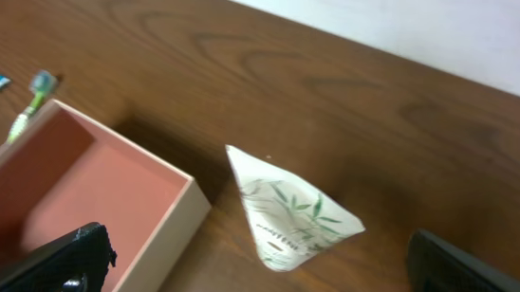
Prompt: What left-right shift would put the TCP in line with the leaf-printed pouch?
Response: Right by 1.0 inches.

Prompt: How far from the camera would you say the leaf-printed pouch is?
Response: 6.8 inches.

